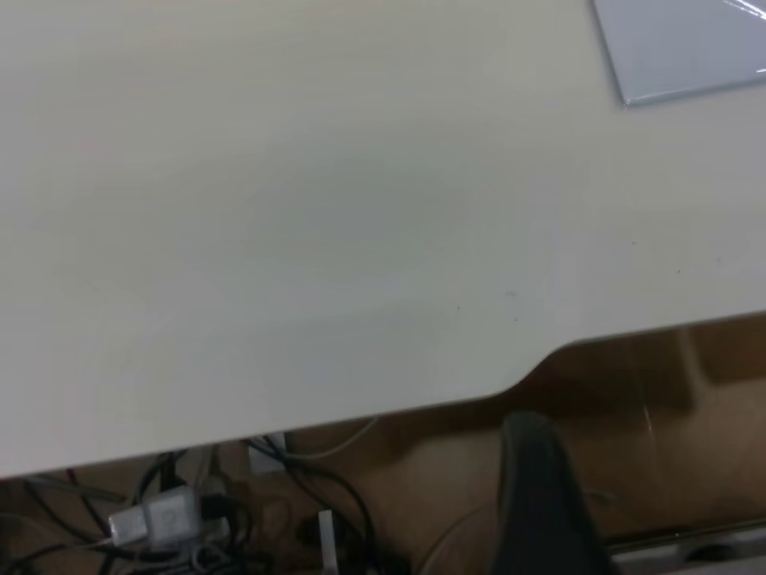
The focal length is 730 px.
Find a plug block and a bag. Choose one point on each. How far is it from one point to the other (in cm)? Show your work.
Plug block: at (169, 516), depth ≈ 112.9 cm
Bag: at (682, 49), depth ≈ 49.4 cm
Offset across the image ≈ 73.2 cm
Depth offset = 112.9 − 49.4 = 63.5 cm
Distance = √(offset across the image² + depth offset²) = √(73.2² + 63.5²) = 96.9 cm
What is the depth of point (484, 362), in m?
0.443
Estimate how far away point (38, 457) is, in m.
0.435
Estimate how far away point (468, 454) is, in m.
1.217
